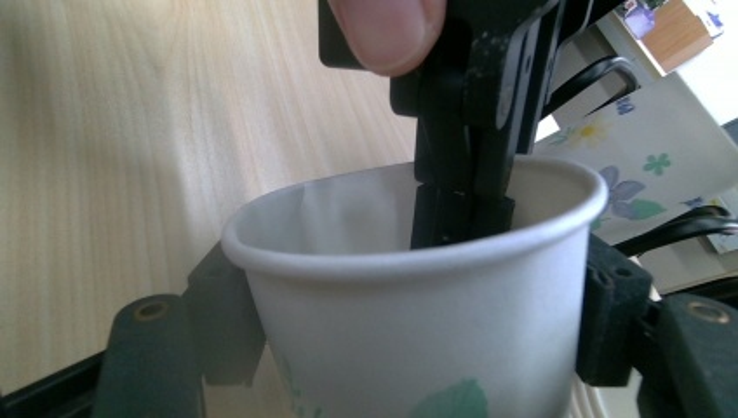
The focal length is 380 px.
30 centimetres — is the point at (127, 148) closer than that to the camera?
yes
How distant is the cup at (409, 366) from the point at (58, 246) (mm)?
127 millimetres
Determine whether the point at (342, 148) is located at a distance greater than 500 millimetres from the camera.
no
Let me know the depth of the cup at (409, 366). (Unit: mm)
55 millimetres
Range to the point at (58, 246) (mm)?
123 millimetres
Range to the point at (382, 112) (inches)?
10.9 inches
